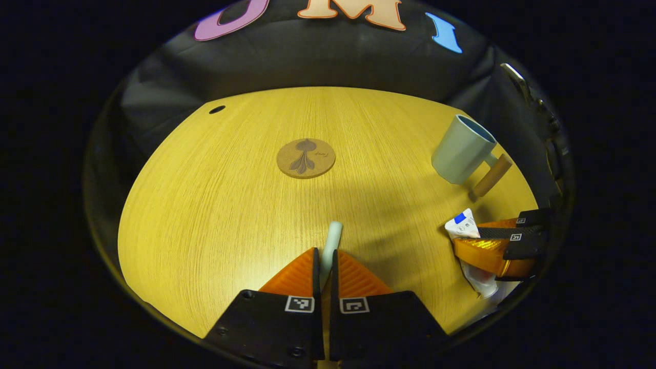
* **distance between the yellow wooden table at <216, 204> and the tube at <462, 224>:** 11.5 inches.
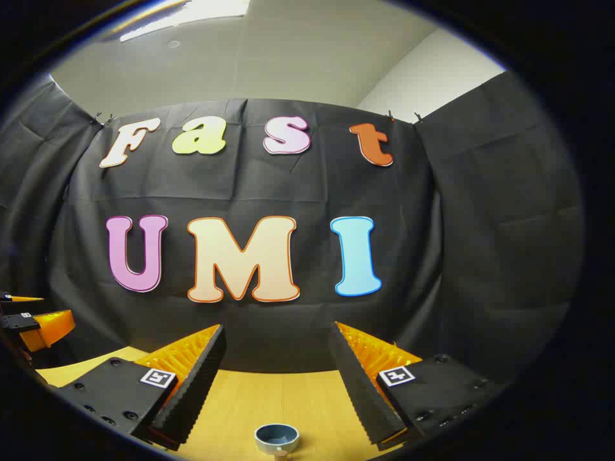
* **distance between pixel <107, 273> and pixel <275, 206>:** 26.3 inches.
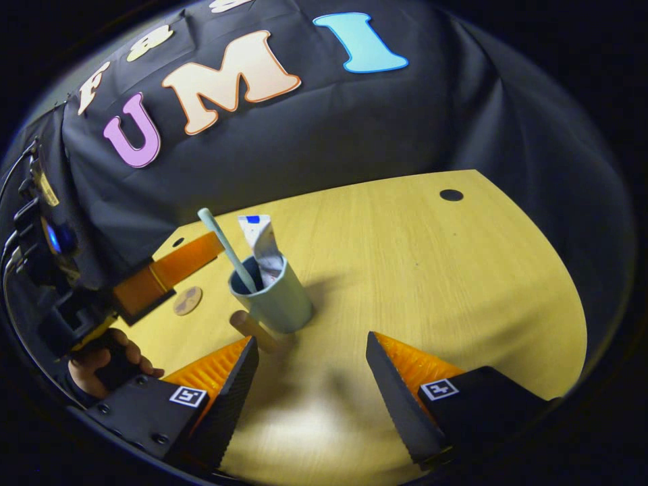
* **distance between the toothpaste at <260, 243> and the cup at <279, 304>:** 3.3 inches.
